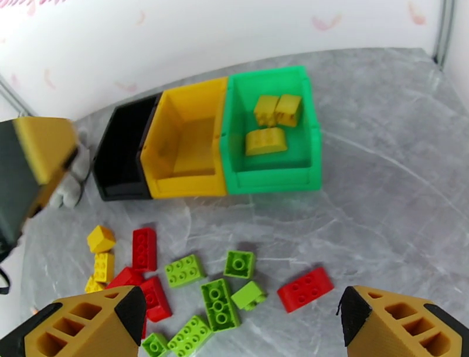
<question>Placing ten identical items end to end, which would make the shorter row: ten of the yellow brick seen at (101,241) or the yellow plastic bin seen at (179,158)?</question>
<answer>the yellow brick</answer>
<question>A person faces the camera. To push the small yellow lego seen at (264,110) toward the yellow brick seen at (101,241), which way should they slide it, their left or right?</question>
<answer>right</answer>
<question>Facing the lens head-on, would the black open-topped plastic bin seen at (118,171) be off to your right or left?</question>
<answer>right</answer>
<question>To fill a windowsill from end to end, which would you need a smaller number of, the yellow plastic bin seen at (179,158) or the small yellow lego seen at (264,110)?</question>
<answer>the yellow plastic bin</answer>
